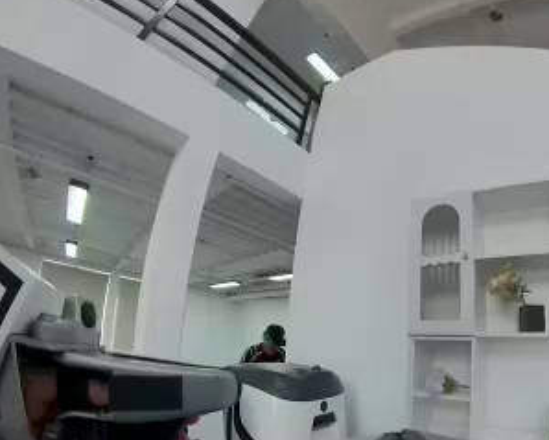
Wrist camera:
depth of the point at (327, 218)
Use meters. 2.123 meters
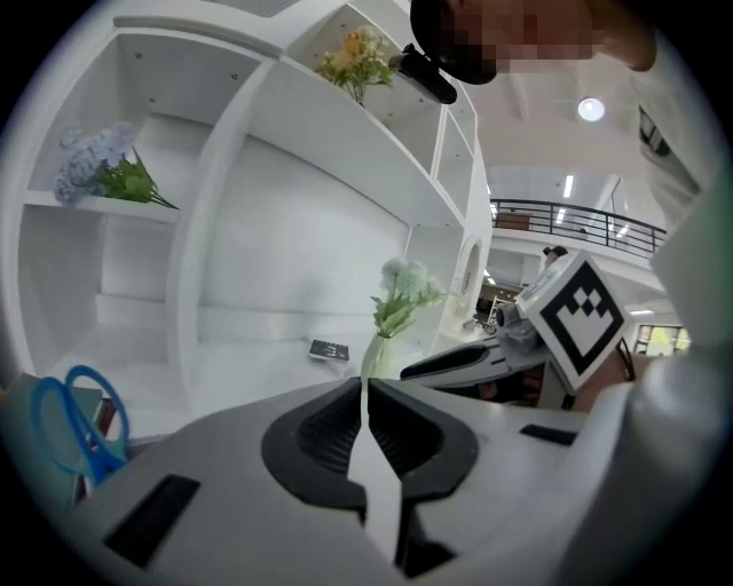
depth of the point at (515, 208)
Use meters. 3.228 meters
